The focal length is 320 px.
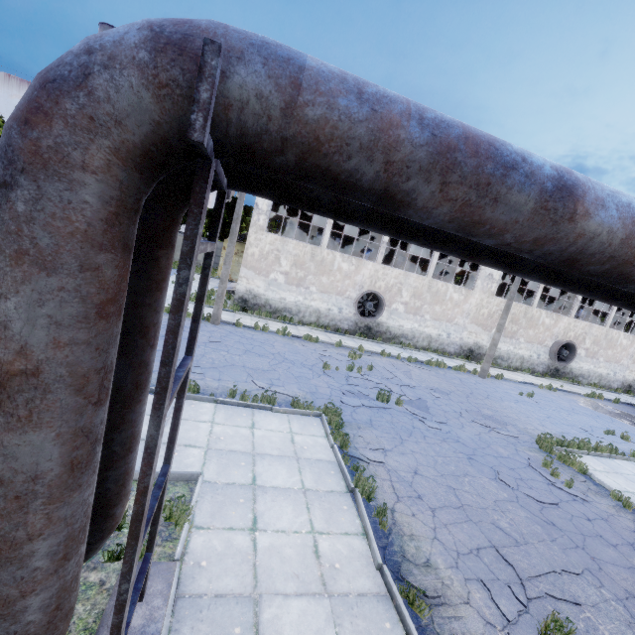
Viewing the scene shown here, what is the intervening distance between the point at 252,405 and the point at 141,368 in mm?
6587

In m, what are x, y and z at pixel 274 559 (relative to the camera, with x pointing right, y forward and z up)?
(-0.65, 4.76, -3.62)

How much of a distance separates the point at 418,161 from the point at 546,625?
657cm

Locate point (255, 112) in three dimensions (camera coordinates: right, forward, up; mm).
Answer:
(-283, 1451, 936)

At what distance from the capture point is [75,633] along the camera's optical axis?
3.37 metres

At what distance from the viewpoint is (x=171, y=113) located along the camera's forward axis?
1402 mm

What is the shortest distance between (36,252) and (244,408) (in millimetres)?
8053

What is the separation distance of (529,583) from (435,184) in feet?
23.7

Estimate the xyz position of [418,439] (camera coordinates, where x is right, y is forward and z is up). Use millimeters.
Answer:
(3110, 9805, -3753)

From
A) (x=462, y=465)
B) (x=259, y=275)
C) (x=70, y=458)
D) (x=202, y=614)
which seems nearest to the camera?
(x=70, y=458)

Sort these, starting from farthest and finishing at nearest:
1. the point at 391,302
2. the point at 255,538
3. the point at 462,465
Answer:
1. the point at 391,302
2. the point at 462,465
3. the point at 255,538

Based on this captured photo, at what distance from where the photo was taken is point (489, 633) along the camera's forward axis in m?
4.52

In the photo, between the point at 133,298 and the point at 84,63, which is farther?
the point at 133,298

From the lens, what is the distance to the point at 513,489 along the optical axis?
8.40 m

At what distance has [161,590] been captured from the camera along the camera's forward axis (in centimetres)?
342

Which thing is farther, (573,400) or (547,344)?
(547,344)

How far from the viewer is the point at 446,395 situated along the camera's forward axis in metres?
14.9

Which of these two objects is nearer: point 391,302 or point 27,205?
point 27,205

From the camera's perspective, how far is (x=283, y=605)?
414 cm

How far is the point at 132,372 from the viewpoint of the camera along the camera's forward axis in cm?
263

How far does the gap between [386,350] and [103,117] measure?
20.6 metres

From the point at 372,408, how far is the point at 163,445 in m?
6.94

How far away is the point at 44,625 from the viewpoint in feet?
6.15
